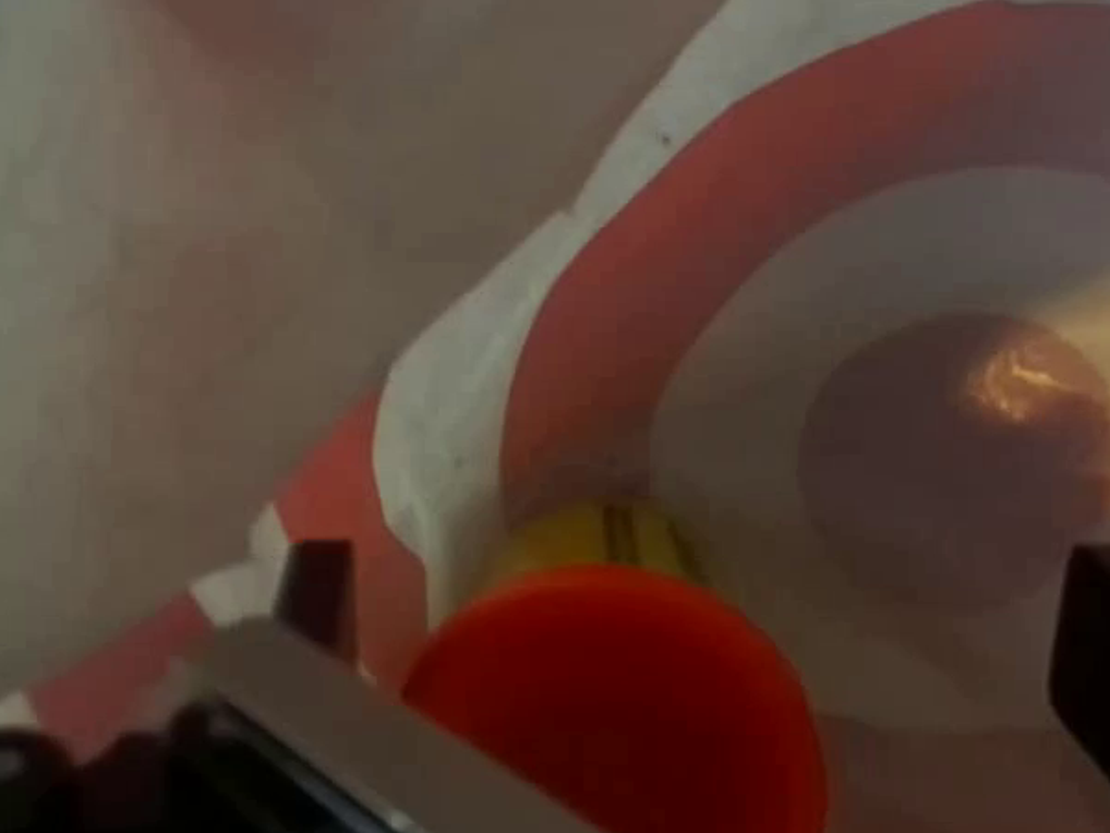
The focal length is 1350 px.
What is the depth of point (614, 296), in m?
0.195
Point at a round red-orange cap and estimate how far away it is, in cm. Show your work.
Pixel: (643, 728)
Opposite edges: (481, 598), (825, 821)
Size in the image = √((825 - 481)² + (821 - 598)²) = 410 px
Real size ≈ 4.5 cm
Distance from the camera = focal length × real size / size in the image = 1350 × 4.5 / 410 = 14.8 cm
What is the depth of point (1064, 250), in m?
0.189
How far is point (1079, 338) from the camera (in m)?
0.192
